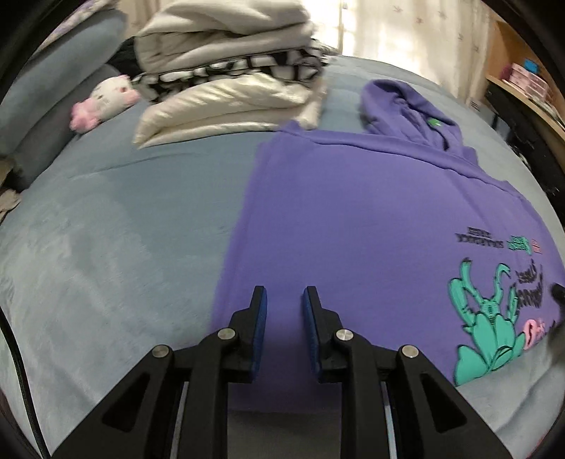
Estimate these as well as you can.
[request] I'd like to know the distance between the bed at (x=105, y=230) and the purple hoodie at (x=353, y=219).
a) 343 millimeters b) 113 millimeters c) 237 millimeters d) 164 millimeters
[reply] c
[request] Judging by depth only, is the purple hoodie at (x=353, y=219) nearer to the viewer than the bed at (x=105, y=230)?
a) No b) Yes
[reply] b
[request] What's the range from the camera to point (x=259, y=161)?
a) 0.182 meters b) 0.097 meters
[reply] a
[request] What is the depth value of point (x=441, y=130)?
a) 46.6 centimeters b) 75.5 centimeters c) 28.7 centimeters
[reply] c
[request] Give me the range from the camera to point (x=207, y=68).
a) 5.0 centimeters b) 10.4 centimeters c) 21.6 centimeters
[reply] c
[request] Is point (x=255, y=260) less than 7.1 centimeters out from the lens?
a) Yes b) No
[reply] b
